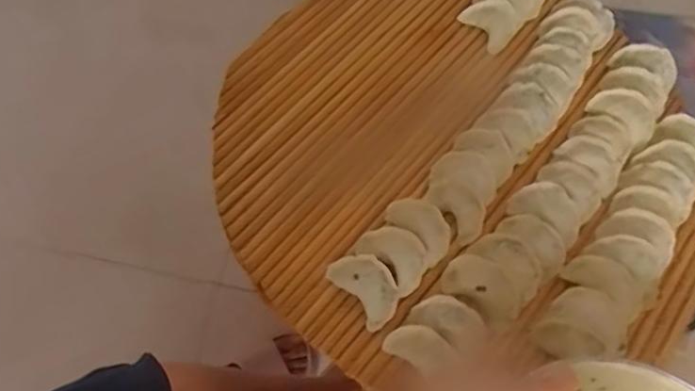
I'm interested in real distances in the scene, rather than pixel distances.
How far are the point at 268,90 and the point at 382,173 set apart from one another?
5.04 inches

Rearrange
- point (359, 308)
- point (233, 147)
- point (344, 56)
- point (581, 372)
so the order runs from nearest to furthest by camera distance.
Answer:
point (581, 372) → point (359, 308) → point (233, 147) → point (344, 56)

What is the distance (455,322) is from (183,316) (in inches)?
26.86

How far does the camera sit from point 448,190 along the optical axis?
47.6 centimetres

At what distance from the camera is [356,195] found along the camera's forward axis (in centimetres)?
48.2

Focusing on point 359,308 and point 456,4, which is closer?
point 359,308

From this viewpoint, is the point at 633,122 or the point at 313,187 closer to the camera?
the point at 313,187

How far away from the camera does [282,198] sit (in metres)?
0.473

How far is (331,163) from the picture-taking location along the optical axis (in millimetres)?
494

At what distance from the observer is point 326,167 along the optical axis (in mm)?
493

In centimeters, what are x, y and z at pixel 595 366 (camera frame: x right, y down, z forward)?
(15.7, 10.9, 39.1)

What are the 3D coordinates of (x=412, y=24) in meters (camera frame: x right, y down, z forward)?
(0.063, -0.169, 0.577)

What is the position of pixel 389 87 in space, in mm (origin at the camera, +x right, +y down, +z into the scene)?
(38, -100, 538)

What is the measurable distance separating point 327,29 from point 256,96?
99mm

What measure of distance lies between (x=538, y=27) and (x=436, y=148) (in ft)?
0.604

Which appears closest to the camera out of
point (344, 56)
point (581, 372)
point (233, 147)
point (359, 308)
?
point (581, 372)

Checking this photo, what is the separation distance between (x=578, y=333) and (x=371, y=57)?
0.959ft

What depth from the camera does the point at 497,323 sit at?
443 millimetres

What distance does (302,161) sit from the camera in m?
0.489

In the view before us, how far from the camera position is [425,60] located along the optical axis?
0.561 m

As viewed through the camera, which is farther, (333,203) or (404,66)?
(404,66)

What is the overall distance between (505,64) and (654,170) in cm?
15.7

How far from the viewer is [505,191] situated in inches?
19.59
